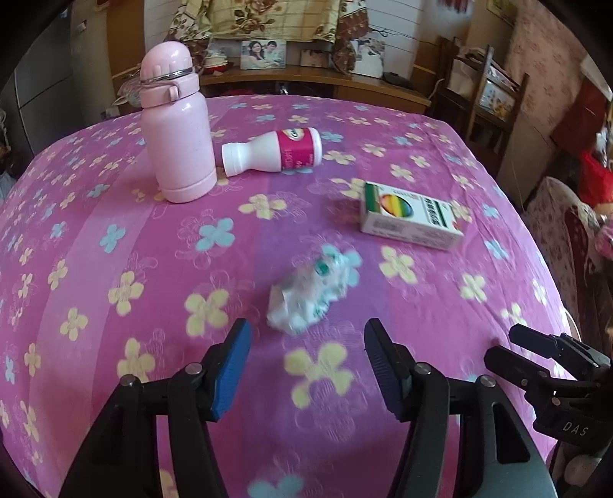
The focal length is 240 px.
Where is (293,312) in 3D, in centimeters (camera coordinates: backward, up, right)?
(-13.4, -2.8, -0.7)

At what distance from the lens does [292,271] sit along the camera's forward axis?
0.607 ft

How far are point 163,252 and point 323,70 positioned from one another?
141.5 cm

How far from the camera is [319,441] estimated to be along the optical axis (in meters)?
0.114

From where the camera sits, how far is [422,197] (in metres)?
0.217

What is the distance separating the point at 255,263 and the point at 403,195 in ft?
0.516

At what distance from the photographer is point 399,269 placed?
0.195 m

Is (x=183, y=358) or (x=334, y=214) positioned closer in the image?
(x=183, y=358)

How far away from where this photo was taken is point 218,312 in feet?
0.522

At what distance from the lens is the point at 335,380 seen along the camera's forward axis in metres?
0.139

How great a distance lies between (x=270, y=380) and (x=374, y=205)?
164mm

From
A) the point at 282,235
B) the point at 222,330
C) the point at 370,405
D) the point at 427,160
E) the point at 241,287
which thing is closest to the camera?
the point at 370,405

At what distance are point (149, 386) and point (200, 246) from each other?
14.3cm

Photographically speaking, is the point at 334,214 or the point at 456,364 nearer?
the point at 456,364

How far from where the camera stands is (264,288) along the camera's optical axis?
6.85 inches

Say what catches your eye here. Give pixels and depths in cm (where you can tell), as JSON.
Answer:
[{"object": "wooden rack", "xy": [482, 89]}, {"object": "pink flowered tablecloth", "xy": [153, 238], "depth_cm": 19.2}, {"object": "pink flask", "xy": [174, 126], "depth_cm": 15.4}, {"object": "magenta label", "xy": [299, 150], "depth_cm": 23.0}]

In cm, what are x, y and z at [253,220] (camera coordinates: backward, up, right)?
(-21.4, 4.0, -4.9)

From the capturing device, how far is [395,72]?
3.489 ft
